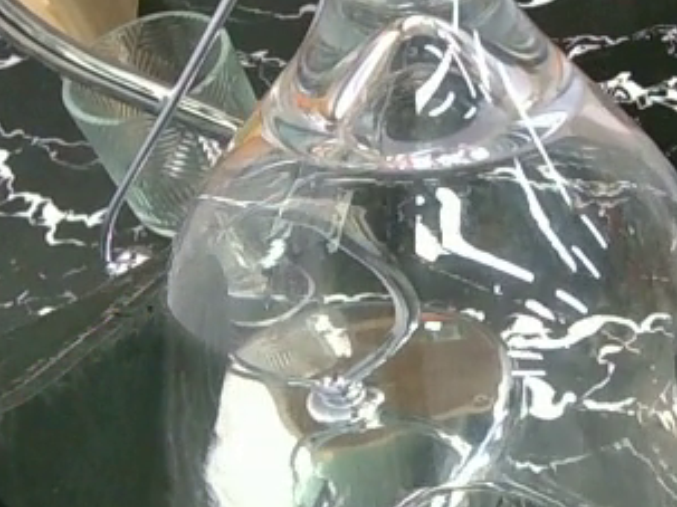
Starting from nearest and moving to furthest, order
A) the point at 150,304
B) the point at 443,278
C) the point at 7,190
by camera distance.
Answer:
the point at 443,278 → the point at 150,304 → the point at 7,190

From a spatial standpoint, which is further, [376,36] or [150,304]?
[150,304]

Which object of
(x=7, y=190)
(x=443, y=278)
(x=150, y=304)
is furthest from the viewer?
(x=7, y=190)

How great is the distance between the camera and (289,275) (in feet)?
0.330

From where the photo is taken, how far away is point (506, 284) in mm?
95

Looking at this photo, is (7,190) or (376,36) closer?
(376,36)

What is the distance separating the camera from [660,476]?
100mm

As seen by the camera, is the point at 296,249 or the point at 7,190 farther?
the point at 7,190

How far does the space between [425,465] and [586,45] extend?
41.3 cm

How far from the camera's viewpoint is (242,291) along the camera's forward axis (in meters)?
0.104

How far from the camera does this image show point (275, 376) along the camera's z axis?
0.100m

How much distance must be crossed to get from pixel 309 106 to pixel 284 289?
0.070ft

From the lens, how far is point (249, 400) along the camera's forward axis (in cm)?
10.2

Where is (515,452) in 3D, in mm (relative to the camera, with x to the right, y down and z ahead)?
(19, 22, 96)

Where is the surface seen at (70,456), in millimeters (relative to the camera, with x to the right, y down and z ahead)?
(-28, 21, 101)

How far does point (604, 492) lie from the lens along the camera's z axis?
0.098 m

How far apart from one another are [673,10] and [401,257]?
0.436 metres

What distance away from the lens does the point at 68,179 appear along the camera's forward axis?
1.622 ft

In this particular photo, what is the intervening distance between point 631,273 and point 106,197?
1.356 feet

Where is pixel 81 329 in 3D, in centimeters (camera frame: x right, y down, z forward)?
(-2.9, 0.8, 10.7)

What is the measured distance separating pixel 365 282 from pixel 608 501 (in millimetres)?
37

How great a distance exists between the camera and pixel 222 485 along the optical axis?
0.347ft
